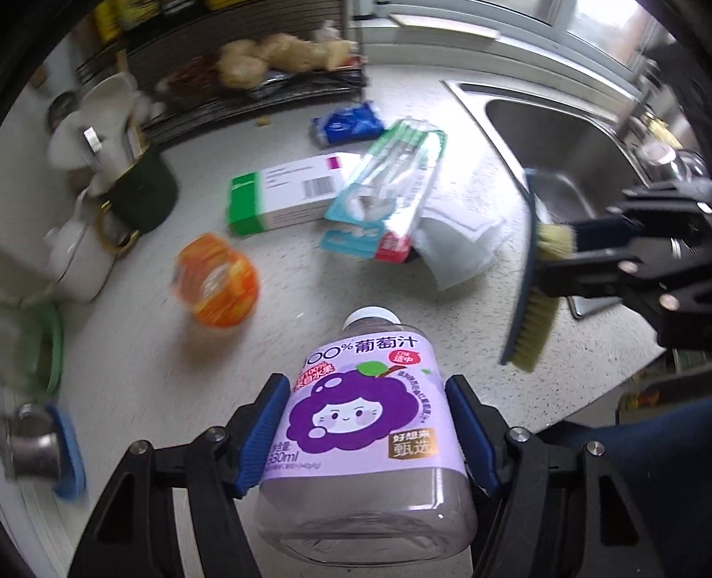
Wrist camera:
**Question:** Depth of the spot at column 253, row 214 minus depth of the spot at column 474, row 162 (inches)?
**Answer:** -2.2 in

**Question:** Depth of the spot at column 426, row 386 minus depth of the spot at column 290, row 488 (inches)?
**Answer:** 1.1 in

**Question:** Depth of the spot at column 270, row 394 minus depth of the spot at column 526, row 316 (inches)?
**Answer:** -1.5 in

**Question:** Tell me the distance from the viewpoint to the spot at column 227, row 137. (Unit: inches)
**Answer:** 12.1 in

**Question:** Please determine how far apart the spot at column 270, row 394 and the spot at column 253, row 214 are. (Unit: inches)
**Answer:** 7.0 in

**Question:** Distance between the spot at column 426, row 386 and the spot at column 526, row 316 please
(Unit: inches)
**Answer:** 3.1 in

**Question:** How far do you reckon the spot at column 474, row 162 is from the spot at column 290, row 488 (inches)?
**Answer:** 13.1 in

